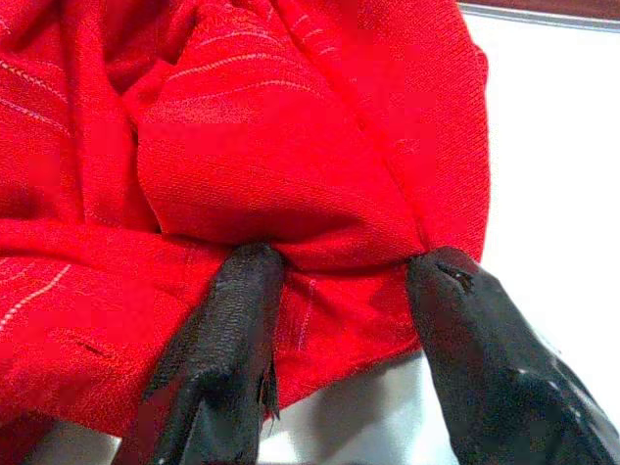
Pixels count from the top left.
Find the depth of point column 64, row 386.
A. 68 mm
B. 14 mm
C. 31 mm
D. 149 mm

A. 68 mm

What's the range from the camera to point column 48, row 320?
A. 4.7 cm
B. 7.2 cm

B. 7.2 cm

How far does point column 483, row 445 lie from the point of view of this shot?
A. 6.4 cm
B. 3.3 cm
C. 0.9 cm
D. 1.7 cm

A. 6.4 cm

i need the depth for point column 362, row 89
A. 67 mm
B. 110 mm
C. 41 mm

B. 110 mm

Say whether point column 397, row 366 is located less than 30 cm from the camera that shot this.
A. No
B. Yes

B. Yes

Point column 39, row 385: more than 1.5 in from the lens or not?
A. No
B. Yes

B. Yes

